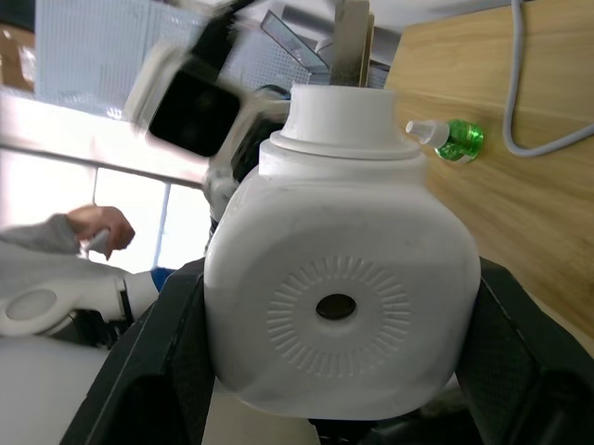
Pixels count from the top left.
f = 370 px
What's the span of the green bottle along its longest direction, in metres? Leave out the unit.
0.063
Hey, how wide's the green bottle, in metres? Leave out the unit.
0.039
